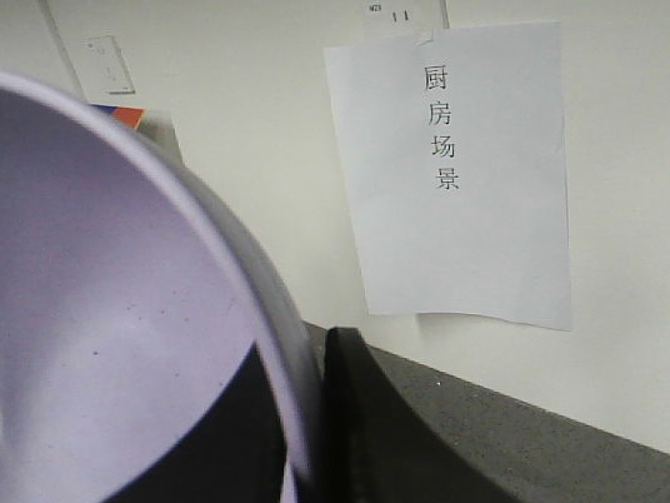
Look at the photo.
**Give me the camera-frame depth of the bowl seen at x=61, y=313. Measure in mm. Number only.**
154

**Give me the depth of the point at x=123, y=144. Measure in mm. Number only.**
94

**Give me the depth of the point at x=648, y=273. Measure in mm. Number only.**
548

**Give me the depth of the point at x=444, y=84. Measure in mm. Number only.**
588

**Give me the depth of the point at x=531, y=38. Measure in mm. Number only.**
514

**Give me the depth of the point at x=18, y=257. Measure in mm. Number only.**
146

